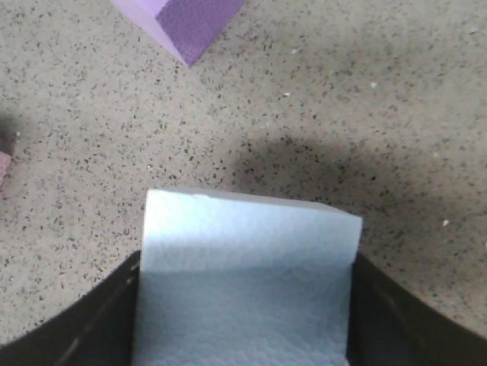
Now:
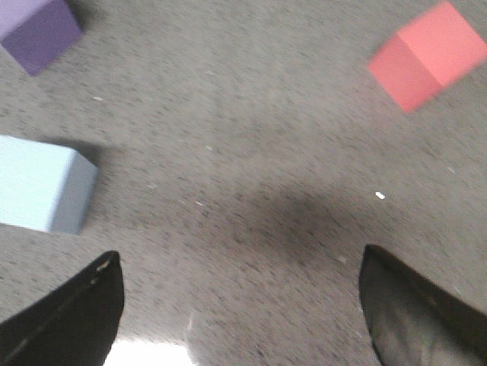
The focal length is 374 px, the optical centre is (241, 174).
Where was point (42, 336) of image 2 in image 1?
on the gripper
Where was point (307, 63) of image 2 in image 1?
out of view
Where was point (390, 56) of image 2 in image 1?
out of view
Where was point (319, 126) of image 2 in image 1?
out of view
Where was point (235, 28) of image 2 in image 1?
out of view
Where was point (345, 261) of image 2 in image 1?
out of view
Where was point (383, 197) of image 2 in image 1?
out of view
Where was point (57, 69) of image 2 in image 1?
[225, 50]
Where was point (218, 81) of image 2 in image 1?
out of view
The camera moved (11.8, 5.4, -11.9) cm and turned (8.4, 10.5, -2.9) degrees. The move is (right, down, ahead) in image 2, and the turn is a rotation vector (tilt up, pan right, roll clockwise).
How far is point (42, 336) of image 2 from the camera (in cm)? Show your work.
Same point in image 1: it moves with the camera, so can't triangulate
Depth by eye ~ 7.0 cm
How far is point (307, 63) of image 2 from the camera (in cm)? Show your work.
Same point in image 1: out of view, so can't triangulate
Depth by eye ~ 36.6 cm
